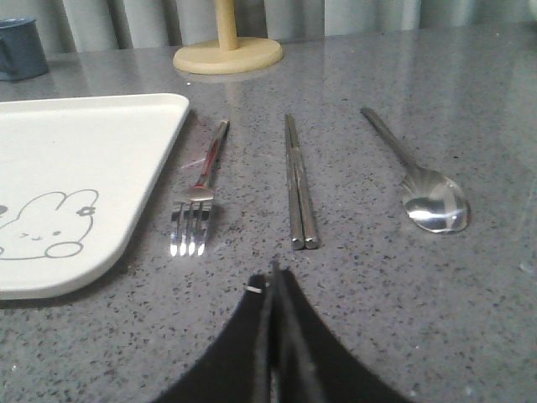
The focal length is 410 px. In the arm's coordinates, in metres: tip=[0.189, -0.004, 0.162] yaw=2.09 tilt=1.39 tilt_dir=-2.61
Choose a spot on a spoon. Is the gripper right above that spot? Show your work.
Spoon: at (419, 180)
Going straight down, the gripper lands: below the image
Offset right in the image: about 0.091 m
Offset up in the image: about 0.149 m
Image right, in the arm's axes = (cos(yaw), sin(yaw)) = (cos(2.09), sin(2.09)) = (-0.496, 0.868)
Image up, in the arm's axes = (-sin(yaw), cos(yaw)) = (-0.868, -0.496)
Move = offset right * image right + offset up * image up = 0.091 * (-0.496, 0.868) + 0.149 * (-0.868, -0.496) = (-0.174, 0.005) m
Goal = tip + move = (0.189, -0.004) + (-0.174, 0.005) = (0.015, 0.001) m
Length of the move = sqrt((-0.174)^2 + 0.005^2) = 0.174 m
Lined up (within 0.02 m)? 0.174 >= 0.02, so no
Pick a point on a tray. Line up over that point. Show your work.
Tray: at (75, 168)
Going straight down, the gripper lands: below the image
Offset right in the image: about -0.153 m
Offset up in the image: about 0.197 m
Image right, in the arm's axes = (cos(yaw), sin(yaw)) = (cos(2.09), sin(2.09)) = (-0.496, 0.868)
Image up, in the arm's axes = (-sin(yaw), cos(yaw)) = (-0.868, -0.496)
Move = offset right * image right + offset up * image up = -0.153 * (-0.496, 0.868) + 0.197 * (-0.868, -0.496) = (-0.095, -0.231) m
Goal = tip + move = (0.189, -0.004) + (-0.095, -0.231) = (0.094, -0.235) m
Length of the move = sqrt((-0.095)^2 + (-0.231)^2) = 0.250 m
Lined up before the move (within 0.02 m)? 0.250 >= 0.02, so no
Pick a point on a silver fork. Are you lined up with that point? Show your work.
Silver fork: at (199, 193)
Going straight down, the gripper lands: below the image
Offset right in the image: about -0.046 m
Offset up in the image: about 0.127 m
Image right, in the arm's axes = (cos(yaw), sin(yaw)) = (cos(2.09), sin(2.09)) = (-0.496, 0.868)
Image up, in the arm's axes = (-sin(yaw), cos(yaw)) = (-0.868, -0.496)
Move = offset right * image right + offset up * image up = -0.046 * (-0.496, 0.868) + 0.127 * (-0.868, -0.496) = (-0.087, -0.103) m
Goal = tip + move = (0.189, -0.004) + (-0.087, -0.103) = (0.102, -0.107) m
Length of the move = sqrt((-0.087)^2 + (-0.103)^2) = 0.135 m
Lined up (within 0.02 m)? 0.135 >= 0.02, so no
